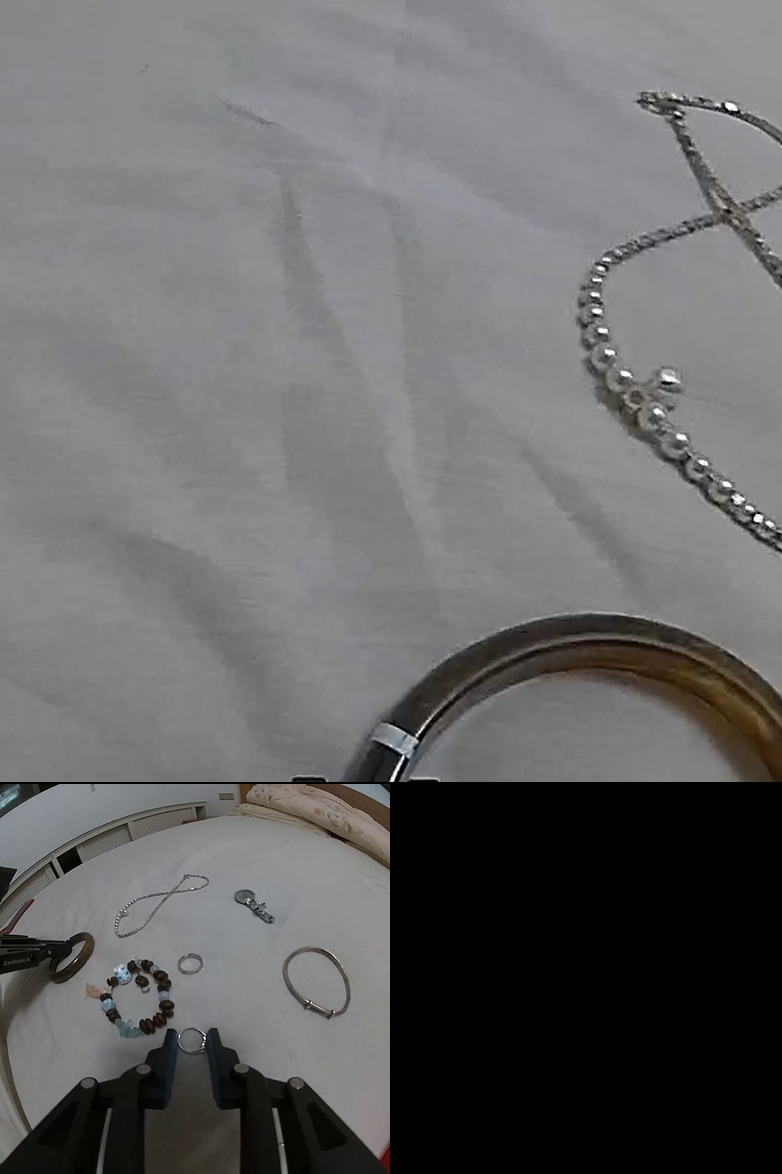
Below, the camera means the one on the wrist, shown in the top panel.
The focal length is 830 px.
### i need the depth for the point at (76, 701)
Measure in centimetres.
12.8 centimetres.

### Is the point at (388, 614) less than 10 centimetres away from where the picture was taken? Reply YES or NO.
NO.

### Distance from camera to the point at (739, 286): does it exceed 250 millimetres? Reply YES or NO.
NO.

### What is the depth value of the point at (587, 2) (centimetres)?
30.4 centimetres.

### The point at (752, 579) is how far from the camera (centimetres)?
14.5 centimetres.

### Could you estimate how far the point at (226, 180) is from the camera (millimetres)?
220 millimetres.

